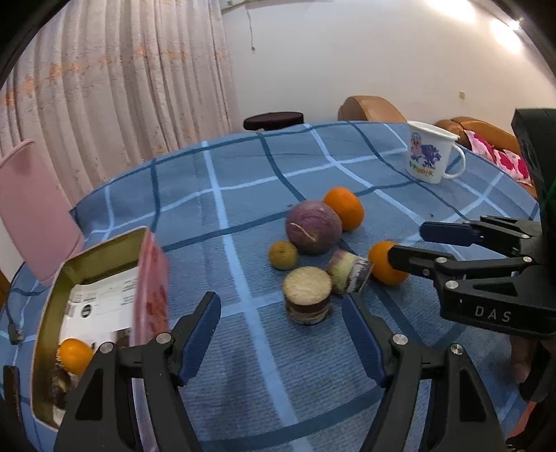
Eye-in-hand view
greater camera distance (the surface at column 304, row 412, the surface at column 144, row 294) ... the surface at column 144, row 294
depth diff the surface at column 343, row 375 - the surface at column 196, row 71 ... -49.4 in
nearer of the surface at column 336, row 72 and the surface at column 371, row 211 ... the surface at column 371, row 211
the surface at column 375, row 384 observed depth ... 4.2 in
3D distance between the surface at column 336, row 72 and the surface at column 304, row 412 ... 104.9 in
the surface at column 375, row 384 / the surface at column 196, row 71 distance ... 86.7 in
